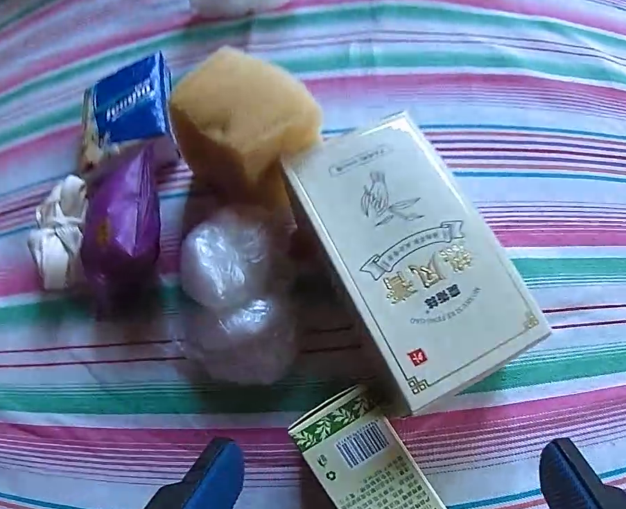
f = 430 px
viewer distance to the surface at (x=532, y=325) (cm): 11.5
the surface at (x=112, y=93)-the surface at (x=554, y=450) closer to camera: surface at (x=554, y=450)
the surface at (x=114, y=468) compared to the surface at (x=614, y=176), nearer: surface at (x=114, y=468)
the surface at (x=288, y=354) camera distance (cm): 15.9
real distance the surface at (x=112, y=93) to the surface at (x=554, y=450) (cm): 25.9
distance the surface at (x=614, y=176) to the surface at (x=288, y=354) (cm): 19.4
